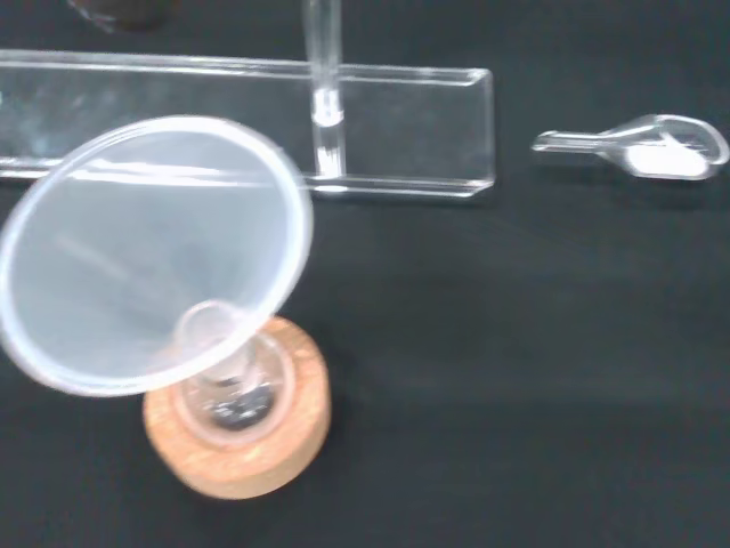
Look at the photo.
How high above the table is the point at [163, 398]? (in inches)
0.9in

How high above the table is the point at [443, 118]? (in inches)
0.0in

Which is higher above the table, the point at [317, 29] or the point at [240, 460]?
the point at [317, 29]

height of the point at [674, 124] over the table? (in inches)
0.8in

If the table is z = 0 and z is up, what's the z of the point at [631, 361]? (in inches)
0.0in

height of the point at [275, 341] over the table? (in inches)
1.0in

